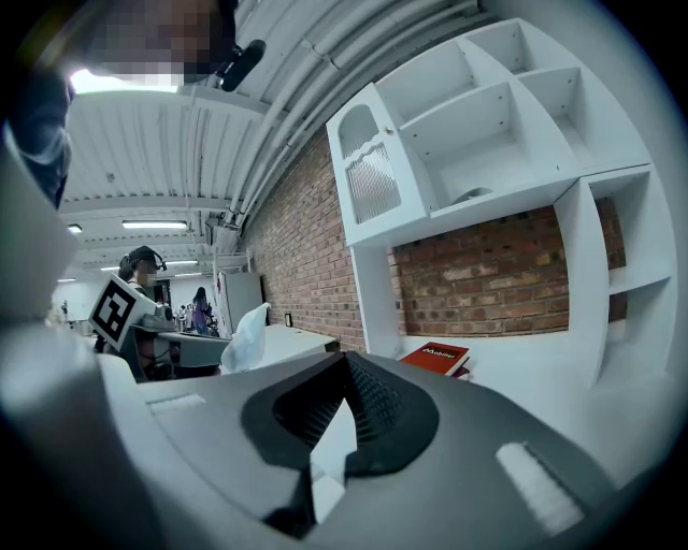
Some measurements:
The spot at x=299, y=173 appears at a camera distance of 1423mm.
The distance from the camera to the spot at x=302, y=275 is 1456mm.
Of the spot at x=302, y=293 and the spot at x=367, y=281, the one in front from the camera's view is the spot at x=367, y=281.
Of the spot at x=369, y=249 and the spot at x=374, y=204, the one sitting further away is the spot at x=369, y=249.
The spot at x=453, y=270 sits 609mm from the camera.
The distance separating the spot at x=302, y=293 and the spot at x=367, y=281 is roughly 1003mm.
